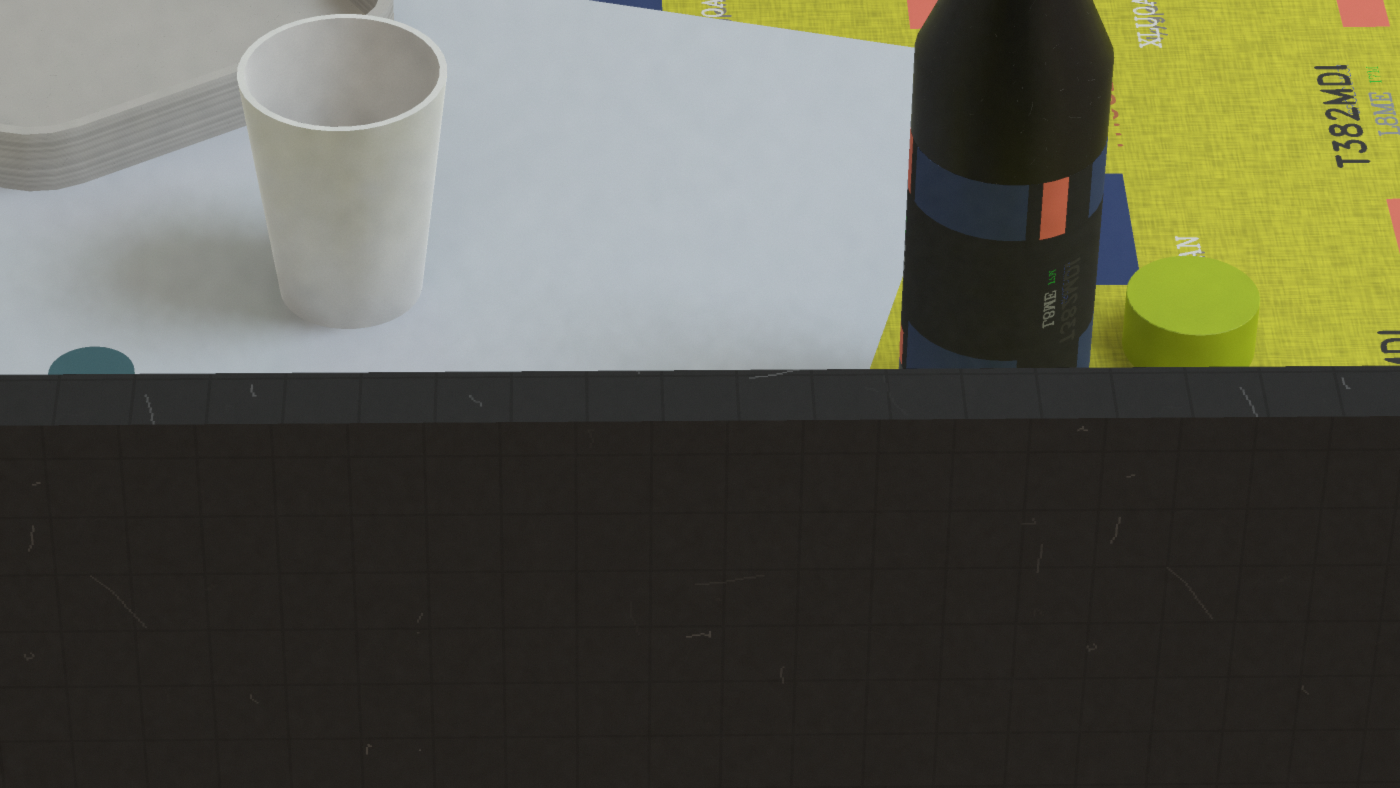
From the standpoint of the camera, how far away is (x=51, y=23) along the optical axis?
2.085 metres

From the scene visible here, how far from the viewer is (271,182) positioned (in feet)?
6.139

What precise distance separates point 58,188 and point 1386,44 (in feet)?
1.980

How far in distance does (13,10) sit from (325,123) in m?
0.239

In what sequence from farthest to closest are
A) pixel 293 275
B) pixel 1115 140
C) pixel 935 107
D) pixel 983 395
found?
1. pixel 1115 140
2. pixel 293 275
3. pixel 935 107
4. pixel 983 395

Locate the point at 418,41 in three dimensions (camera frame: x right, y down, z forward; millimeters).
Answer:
(-116, -145, 1890)

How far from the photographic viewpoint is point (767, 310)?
1925mm

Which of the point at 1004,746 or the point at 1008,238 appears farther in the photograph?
the point at 1008,238

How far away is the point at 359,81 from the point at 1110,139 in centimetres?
34.3

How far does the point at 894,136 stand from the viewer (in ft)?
6.653

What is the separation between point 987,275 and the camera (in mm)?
1767

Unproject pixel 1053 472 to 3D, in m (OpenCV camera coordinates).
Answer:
(0.086, 0.019, 1.115)

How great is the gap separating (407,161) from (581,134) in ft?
0.588

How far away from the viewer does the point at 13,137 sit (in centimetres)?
197.0

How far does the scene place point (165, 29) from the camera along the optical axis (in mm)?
2082

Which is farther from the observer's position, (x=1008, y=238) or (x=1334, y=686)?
(x=1008, y=238)

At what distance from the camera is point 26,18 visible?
82.21 inches

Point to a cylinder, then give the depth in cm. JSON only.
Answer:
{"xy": [1190, 314], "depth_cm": 188.2}
